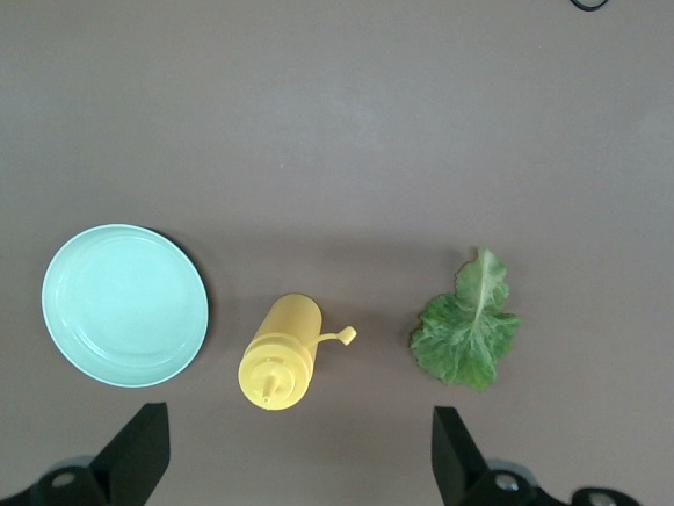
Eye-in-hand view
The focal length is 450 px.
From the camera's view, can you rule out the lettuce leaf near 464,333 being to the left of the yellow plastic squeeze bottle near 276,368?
yes
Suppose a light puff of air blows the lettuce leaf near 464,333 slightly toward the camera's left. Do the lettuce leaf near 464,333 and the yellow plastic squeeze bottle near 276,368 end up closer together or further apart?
closer together
